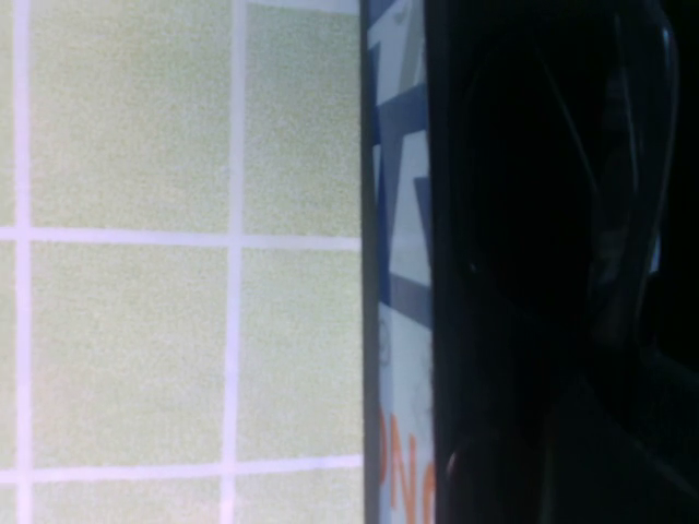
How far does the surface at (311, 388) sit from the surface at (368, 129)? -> 0.056 m.
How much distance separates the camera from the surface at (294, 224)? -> 0.137 m.
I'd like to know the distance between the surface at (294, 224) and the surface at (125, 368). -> 0.045 m.
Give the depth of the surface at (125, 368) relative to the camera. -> 0.133 m.
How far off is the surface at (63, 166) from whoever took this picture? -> 0.127 m.
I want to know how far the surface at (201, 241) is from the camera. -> 0.134 m.
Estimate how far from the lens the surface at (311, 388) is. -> 0.142 m.
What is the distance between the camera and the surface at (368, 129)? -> 0.136 m.
